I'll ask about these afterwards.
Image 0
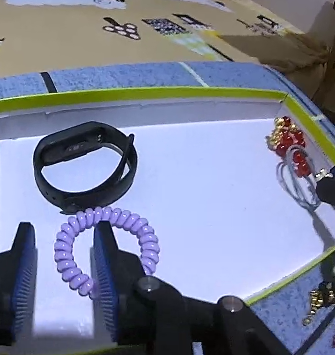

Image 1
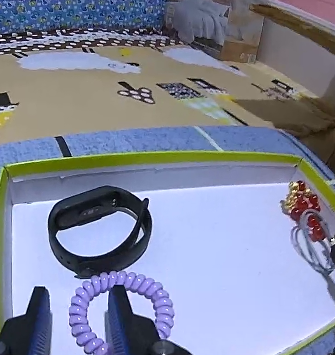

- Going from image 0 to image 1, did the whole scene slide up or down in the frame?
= down
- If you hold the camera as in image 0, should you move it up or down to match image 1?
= up
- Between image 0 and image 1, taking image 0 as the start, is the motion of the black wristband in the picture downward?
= yes
